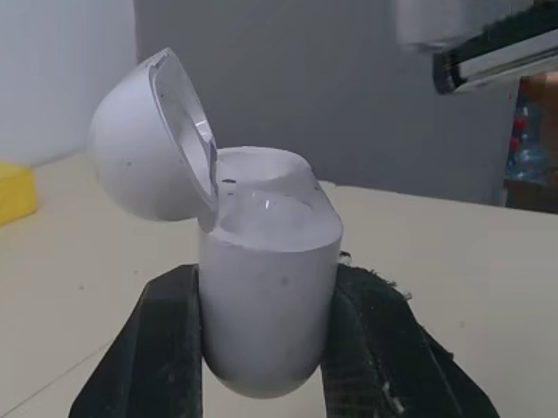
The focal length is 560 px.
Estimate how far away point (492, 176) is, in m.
0.78
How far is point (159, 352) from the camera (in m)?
0.07
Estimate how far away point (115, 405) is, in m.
0.07
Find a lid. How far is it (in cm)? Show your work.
Pixel: (150, 136)
Edges: (128, 75), (176, 219)
Span in the image = sqrt((176 - 128)^2 + (219 - 75)^2) = 152 px
Physical span: about 2.0 cm
Distance from the camera = focal length * physical span / span in the image = 560 * 2.0 / 152 = 7.4 cm
